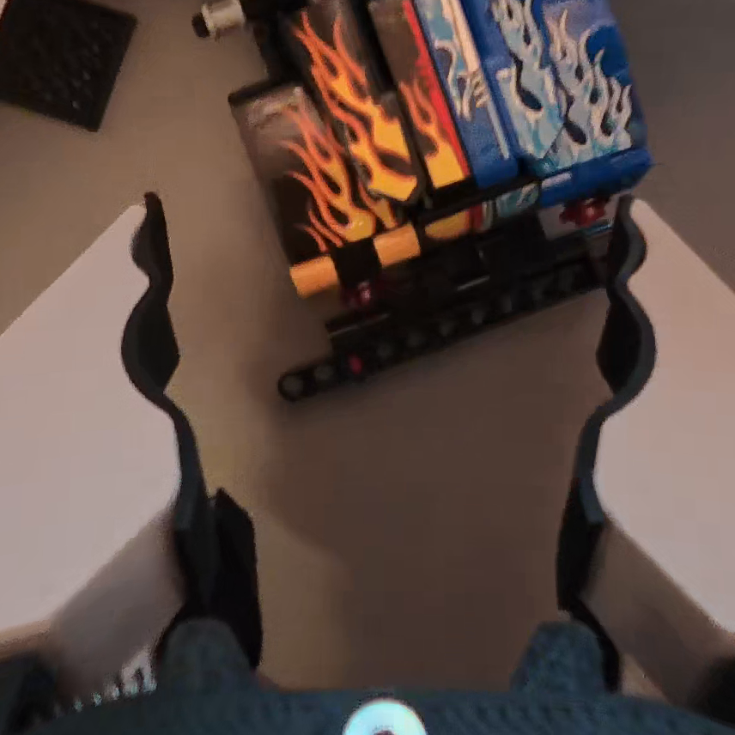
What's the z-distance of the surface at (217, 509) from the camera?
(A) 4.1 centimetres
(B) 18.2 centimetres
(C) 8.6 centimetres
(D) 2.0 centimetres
B
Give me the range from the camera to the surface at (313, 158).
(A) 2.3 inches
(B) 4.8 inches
B
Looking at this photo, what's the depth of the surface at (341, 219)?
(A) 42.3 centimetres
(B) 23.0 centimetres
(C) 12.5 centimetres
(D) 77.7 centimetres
C
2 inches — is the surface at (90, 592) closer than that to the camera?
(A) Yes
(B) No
B
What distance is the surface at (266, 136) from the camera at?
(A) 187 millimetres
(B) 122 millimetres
B
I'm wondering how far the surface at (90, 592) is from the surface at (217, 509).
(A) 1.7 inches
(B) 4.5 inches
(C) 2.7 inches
B
